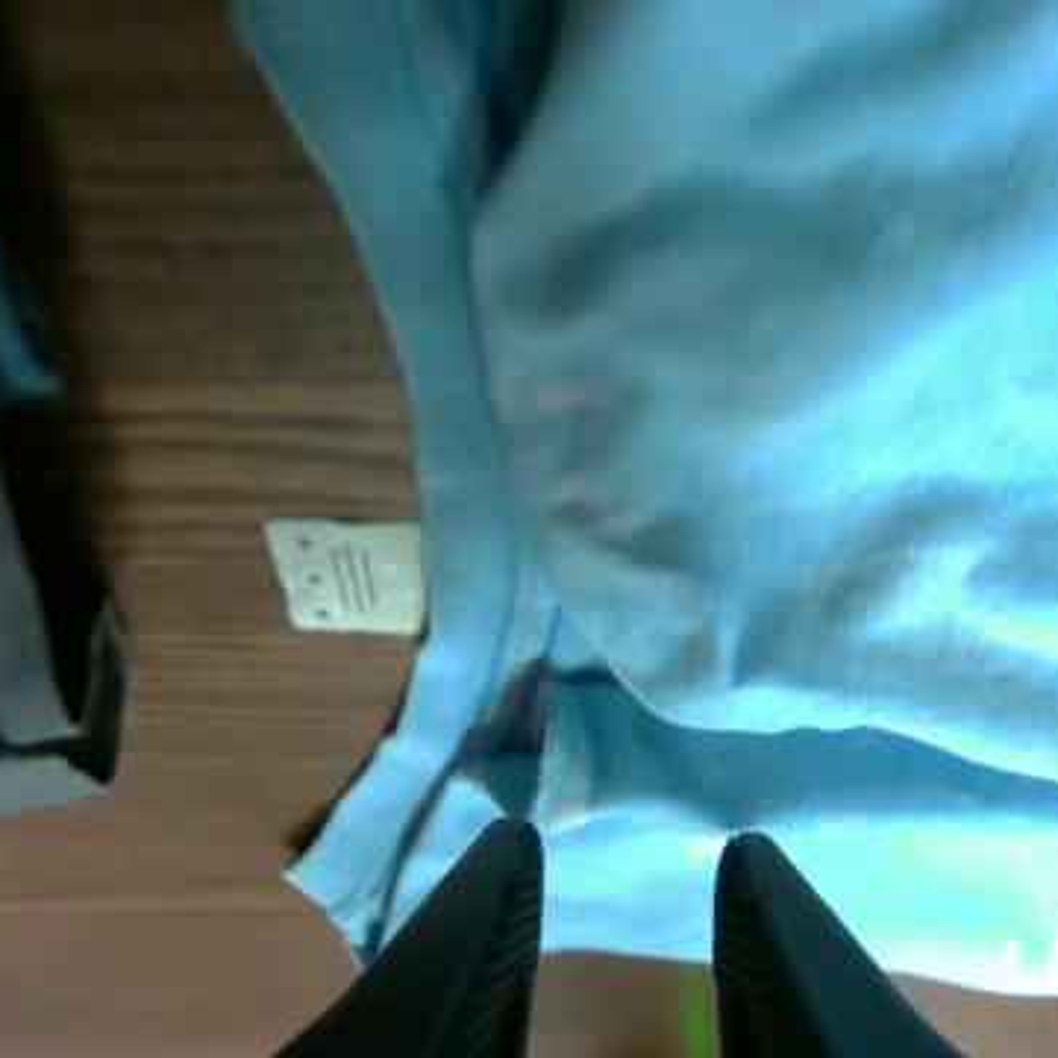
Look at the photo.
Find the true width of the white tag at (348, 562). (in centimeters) about 2.3 centimeters
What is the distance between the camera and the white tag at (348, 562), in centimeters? about 15.6 centimeters
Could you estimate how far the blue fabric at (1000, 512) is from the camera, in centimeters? about 12.4 centimeters
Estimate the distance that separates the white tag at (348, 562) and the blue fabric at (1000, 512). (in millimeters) about 100 millimeters
